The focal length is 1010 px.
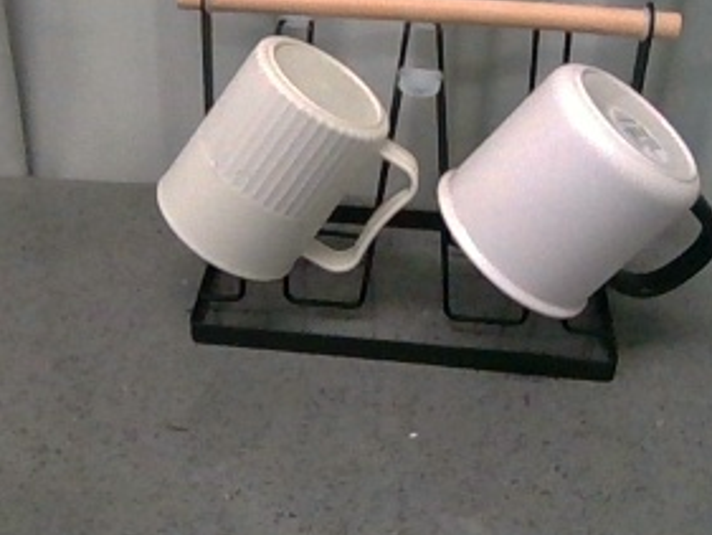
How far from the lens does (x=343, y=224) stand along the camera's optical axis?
569mm

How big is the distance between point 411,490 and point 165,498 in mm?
111

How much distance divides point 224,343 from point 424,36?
19.6 cm

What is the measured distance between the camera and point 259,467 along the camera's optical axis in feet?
1.557

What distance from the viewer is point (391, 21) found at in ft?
1.747

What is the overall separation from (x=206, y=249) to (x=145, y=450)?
0.099 meters

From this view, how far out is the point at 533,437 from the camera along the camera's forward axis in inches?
19.73

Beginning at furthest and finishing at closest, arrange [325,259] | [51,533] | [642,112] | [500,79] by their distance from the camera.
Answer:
[500,79]
[325,259]
[642,112]
[51,533]

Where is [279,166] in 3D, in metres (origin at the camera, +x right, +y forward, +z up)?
(-0.036, 0.463, 0.047)

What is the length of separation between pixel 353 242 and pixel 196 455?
15.0cm

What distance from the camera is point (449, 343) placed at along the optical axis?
551 mm

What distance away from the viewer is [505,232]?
0.464 meters

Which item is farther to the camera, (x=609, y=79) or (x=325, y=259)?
(x=325, y=259)

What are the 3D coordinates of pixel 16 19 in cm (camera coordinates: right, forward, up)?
(-22.0, 63.0, 16.1)

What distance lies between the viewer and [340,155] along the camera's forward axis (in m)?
0.466

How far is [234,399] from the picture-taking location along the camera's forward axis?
0.512 meters

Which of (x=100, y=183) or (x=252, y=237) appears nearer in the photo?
(x=252, y=237)

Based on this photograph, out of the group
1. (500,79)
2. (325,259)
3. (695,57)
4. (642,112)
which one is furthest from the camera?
(695,57)

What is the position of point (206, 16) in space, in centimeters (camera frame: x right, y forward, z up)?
(-7.8, 51.4, 13.1)

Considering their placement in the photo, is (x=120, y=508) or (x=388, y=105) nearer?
(x=120, y=508)

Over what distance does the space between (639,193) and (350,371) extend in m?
0.176

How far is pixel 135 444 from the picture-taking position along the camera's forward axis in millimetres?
482

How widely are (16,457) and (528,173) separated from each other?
27.1 centimetres
